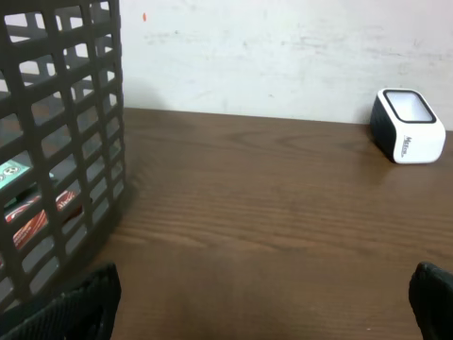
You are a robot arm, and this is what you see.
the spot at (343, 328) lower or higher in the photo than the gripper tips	Lower
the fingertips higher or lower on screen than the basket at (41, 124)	Lower
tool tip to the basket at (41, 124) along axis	10.4 cm
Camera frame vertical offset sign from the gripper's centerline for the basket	Up
